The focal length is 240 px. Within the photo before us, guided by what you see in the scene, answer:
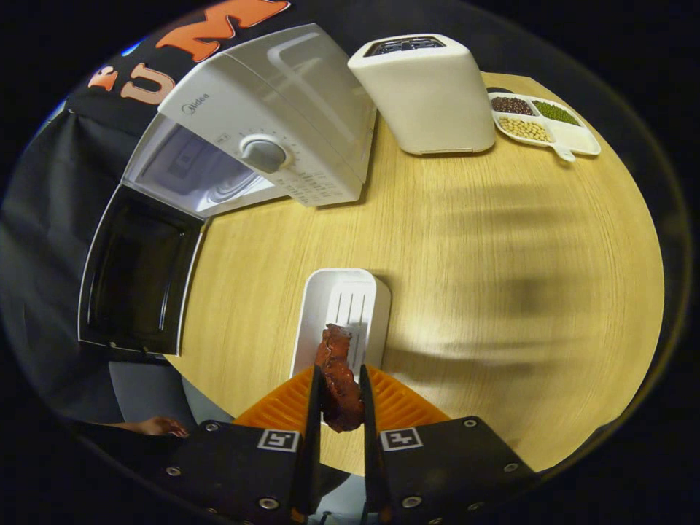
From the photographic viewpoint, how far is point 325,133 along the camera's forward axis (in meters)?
0.206

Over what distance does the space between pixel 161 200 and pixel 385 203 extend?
0.439 m

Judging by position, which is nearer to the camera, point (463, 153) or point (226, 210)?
point (463, 153)

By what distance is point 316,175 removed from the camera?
0.231m

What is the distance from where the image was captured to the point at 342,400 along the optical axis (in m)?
0.104

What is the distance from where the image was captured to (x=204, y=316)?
373 mm

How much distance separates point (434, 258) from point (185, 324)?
486 mm

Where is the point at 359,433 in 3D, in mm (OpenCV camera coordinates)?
(13, 212, 195)

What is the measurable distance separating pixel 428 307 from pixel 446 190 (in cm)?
15.3

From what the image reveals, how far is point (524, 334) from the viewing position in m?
0.166

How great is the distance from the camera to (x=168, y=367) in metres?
0.812

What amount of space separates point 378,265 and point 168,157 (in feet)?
1.495

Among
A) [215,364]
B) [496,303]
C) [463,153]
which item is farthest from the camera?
[215,364]

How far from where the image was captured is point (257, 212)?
1.305ft

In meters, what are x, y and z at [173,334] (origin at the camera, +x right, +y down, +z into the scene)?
(-0.370, 0.170, 0.379)

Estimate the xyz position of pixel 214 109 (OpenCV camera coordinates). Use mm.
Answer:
(-108, -148, 133)

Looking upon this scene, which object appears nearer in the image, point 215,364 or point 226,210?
point 215,364

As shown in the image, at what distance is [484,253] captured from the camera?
0.212 m

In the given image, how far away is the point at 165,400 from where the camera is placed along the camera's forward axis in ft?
2.353

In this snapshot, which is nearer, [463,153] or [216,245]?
[463,153]

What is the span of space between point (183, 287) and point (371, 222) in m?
0.415

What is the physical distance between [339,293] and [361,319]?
0.132 feet

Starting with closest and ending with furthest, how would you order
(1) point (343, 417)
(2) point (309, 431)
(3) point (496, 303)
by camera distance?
(2) point (309, 431) < (1) point (343, 417) < (3) point (496, 303)
